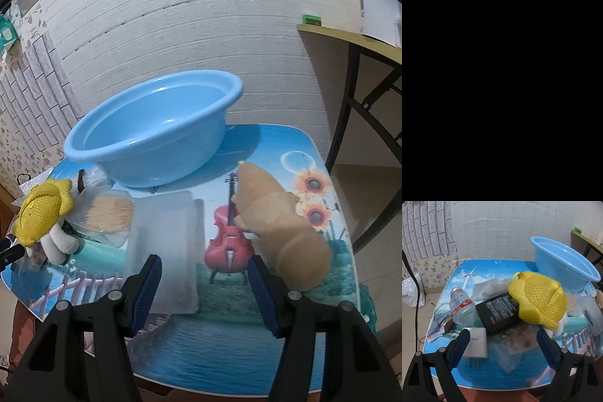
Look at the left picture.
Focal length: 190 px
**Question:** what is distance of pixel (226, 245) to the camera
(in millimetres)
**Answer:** 172 millimetres.

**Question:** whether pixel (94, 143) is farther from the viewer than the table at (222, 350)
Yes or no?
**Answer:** Yes.

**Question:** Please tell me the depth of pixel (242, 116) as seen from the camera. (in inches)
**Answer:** 27.0 inches.

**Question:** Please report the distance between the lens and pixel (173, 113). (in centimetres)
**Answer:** 32.6 centimetres.

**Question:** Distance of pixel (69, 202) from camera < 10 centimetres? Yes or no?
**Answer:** No.

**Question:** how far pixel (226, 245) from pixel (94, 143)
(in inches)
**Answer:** 9.2 inches.

